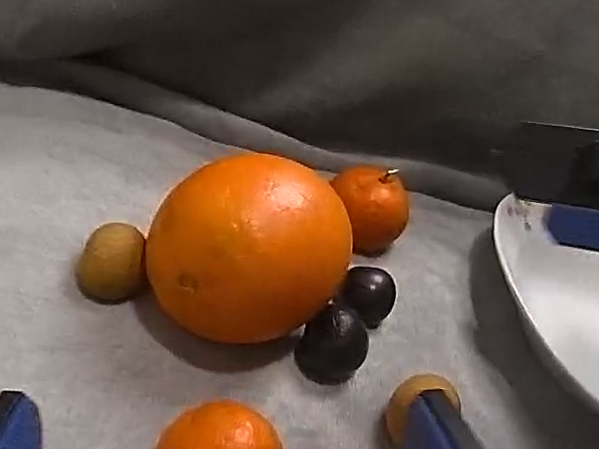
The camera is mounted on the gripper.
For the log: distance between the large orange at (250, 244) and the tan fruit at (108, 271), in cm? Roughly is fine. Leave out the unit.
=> 5
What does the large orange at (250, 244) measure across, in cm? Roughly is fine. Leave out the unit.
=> 7
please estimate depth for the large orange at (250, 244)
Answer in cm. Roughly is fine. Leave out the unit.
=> 18
